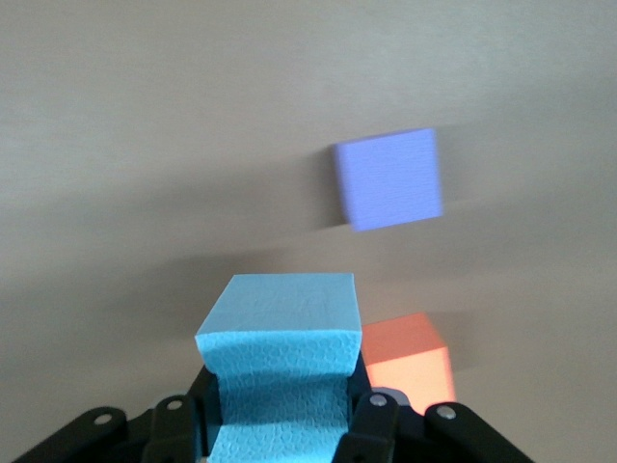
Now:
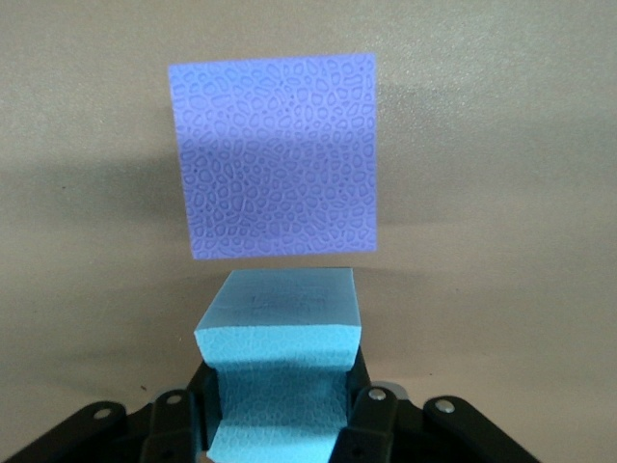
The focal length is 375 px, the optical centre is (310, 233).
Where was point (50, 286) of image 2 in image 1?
[242, 267]
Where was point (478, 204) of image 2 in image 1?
[485, 184]
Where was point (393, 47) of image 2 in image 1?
[428, 106]
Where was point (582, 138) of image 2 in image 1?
[537, 139]
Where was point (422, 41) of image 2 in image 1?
[443, 101]
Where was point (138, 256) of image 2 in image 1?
[294, 241]
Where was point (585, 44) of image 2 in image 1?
[531, 90]
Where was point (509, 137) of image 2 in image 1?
[497, 144]
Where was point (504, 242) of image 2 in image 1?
[502, 203]
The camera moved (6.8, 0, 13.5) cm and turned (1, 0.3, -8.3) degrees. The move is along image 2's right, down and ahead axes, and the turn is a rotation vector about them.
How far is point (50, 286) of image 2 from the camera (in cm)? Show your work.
Match in image 1: (242, 267)
Lens distortion: small
With the camera's turn undone = (242, 267) rotated by (-1, -0.3, 8.3) degrees = (235, 263)
Shift in x = 235 - 50 = 185 px
Pixels from centre = 235 - 310 = -75 px
Depth = (focal length * move right - pixels from centre * move ahead) / shift = (375 * 6.8 - (-75) * 13.5) / 185 = (2550 - (-1012.5)) / 185 = 3562.5 / 185 = 19.3 cm
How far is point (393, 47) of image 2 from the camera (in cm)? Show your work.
Match in image 1: (428, 106)
Lens distortion: small
With the camera's turn undone = (428, 106) rotated by (-1, -0.3, 8.3) degrees = (442, 131)
Shift in y = 131 - 47 = 84 px
Pixels from centre = 131 - 233 = -102 px
Depth = (focal length * move down - pixels from centre * move ahead) / shift = (375 * 0 - (-102) * 13.5) / 84 = (0 - (-1377)) / 84 = 1377 / 84 = 16.4 cm
